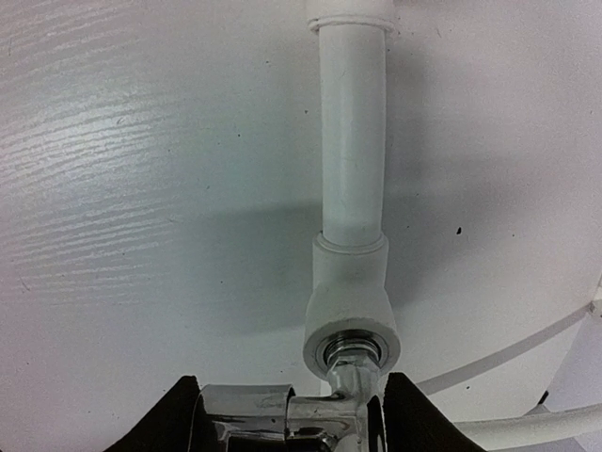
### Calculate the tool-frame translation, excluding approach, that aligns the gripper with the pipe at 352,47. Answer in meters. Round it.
right by 0.02 meters, up by 0.10 meters

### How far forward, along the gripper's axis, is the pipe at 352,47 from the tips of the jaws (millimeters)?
58 millimeters

